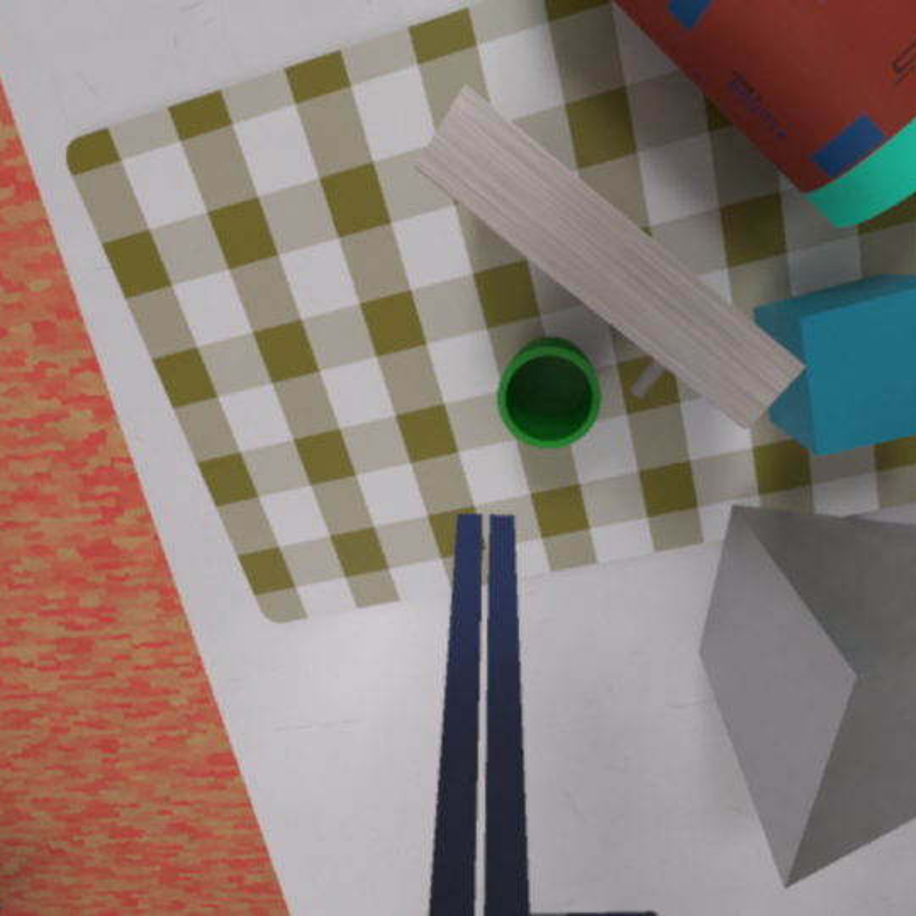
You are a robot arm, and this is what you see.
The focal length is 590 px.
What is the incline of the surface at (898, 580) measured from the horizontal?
Approx. 90 deg.
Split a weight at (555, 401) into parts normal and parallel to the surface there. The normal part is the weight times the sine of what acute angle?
Approx. 90 deg.
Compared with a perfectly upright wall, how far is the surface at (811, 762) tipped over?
Approx. 0 deg.
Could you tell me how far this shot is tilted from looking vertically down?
Approx. 21 deg.
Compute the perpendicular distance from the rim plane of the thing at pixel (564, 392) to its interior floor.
Approx. 3 cm.
